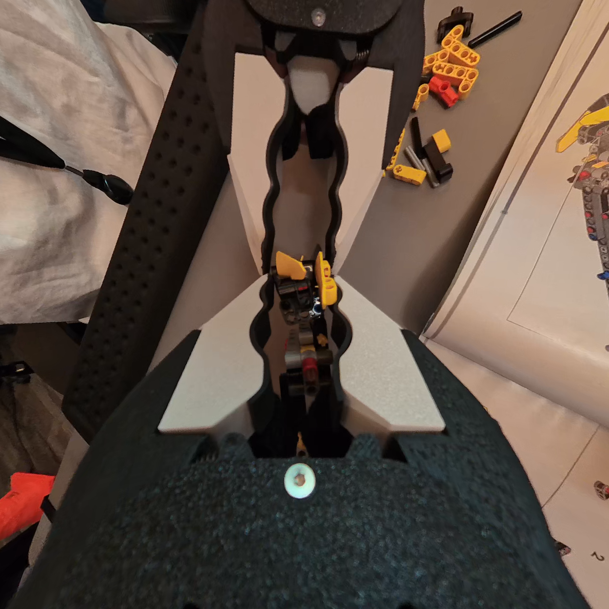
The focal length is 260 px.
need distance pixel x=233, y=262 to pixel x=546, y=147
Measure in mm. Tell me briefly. In the real scene, pixel x=233, y=262 and pixel x=546, y=147 are separated by 253mm, point to point.
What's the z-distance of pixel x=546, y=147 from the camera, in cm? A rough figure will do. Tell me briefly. The distance from the camera to pixel x=546, y=147 is 16cm.
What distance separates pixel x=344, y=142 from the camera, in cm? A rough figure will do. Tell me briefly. The estimated depth of pixel x=344, y=142 from the camera is 13cm.
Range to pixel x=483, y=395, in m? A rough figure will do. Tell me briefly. Relative to the camera, pixel x=483, y=395 sits at a depth of 0.18m.
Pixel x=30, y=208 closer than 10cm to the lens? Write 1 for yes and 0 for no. 0
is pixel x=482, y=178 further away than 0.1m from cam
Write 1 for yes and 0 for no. 1
